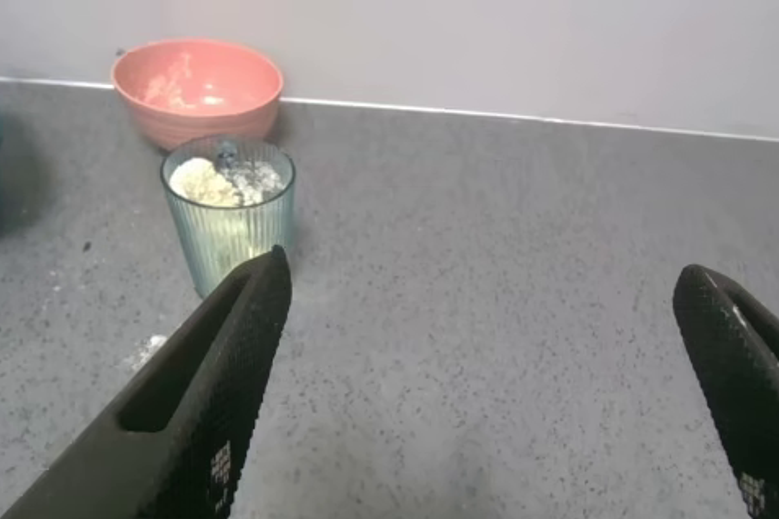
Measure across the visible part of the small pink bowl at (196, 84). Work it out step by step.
Actual size: about 14.2 cm
Opposite edges: (124, 100), (281, 80)
Size in the image = sqrt((281 - 124)^2 + (100 - 80)^2) = 158 px
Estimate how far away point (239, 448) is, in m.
0.09
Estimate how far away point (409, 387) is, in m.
0.39
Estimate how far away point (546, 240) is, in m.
0.54
